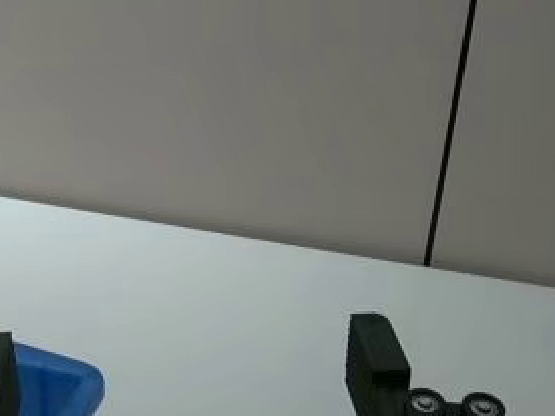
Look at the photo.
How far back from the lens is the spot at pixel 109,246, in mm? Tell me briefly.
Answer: The range from the camera to the spot at pixel 109,246 is 575 millimeters.
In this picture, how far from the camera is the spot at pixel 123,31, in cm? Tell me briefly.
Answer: Measured from the camera, the spot at pixel 123,31 is 55.5 centimeters away.
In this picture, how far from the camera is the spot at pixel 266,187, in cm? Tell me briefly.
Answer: Relative to the camera, the spot at pixel 266,187 sits at a depth of 59.2 centimeters.
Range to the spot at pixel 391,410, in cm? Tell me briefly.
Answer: Seen from the camera, the spot at pixel 391,410 lies at a depth of 15.5 centimeters.
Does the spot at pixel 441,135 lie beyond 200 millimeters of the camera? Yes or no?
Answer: Yes
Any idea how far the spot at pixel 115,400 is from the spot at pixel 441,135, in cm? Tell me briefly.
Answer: Between the spot at pixel 115,400 and the spot at pixel 441,135, the distance is 27.6 centimeters.
